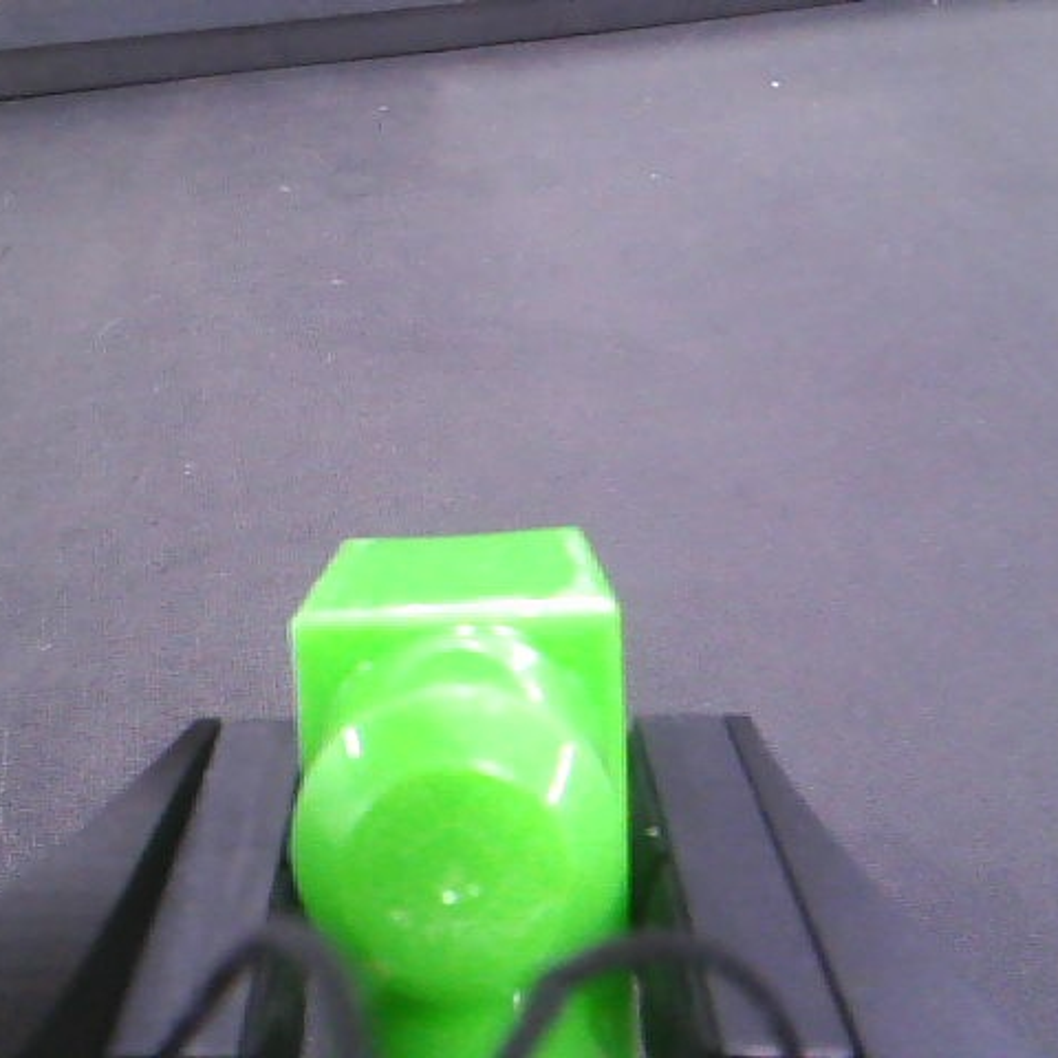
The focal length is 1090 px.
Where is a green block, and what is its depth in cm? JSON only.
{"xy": [461, 860], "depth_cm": 9.4}
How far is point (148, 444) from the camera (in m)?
0.62
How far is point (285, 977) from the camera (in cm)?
8.8
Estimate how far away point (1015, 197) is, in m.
0.77
